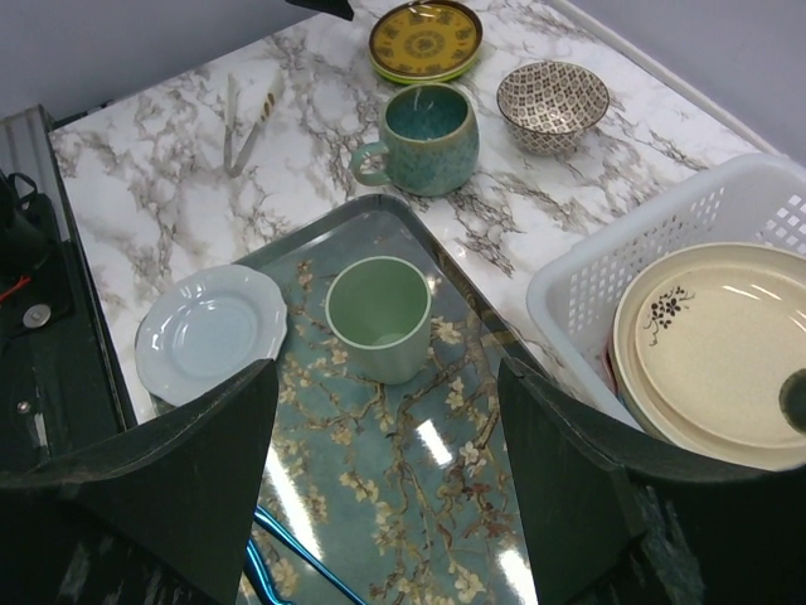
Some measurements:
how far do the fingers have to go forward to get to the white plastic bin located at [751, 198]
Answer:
255 mm
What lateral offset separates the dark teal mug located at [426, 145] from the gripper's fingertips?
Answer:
28 mm right
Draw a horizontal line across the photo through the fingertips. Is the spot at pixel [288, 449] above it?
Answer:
no
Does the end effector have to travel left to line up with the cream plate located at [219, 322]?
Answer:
yes
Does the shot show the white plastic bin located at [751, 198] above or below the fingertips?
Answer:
above
